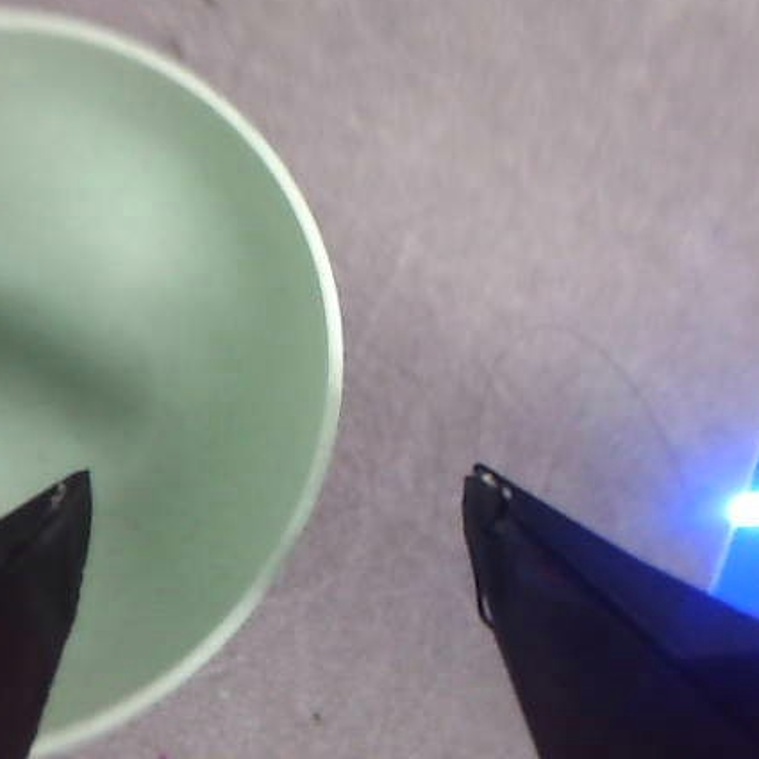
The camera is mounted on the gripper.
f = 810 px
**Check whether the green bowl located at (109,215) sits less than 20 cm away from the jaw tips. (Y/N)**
Y

